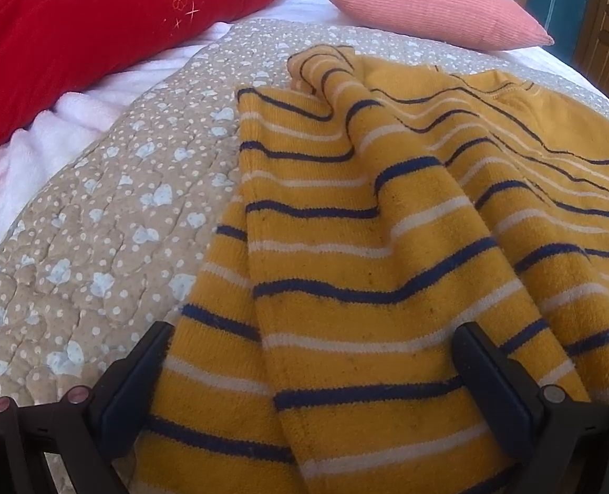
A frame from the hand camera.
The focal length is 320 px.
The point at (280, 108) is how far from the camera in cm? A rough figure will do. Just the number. 17
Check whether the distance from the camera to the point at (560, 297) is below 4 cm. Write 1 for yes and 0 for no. 0
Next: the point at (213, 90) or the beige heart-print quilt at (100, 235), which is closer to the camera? beige heart-print quilt at (100, 235)
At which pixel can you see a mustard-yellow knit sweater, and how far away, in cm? (425, 246), 11 cm
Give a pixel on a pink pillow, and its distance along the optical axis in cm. (425, 4), 35 cm
